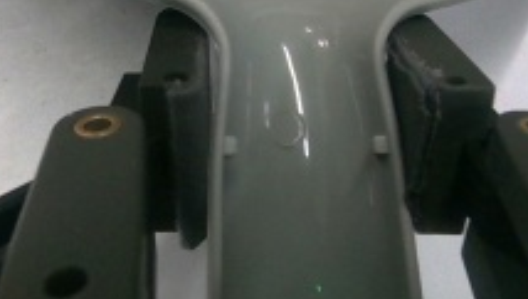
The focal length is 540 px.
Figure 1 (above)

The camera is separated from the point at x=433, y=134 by 0.079m.
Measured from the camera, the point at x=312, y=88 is 0.093m away.
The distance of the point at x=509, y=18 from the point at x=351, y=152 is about 0.074m.
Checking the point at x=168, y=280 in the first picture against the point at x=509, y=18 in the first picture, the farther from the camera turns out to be the point at x=509, y=18 in the first picture.
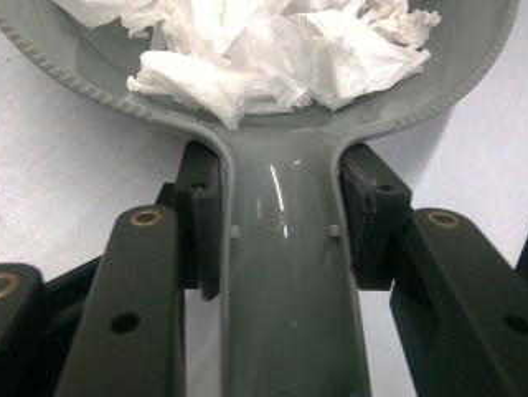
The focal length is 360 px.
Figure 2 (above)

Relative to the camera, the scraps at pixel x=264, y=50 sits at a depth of 0.112m.
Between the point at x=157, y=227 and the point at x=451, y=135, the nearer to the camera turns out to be the point at x=157, y=227.
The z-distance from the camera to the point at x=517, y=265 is 0.134m.
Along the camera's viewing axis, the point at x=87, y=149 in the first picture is 0.071m out.
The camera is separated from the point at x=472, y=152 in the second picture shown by 0.140m.
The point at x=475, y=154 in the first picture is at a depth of 0.079m.
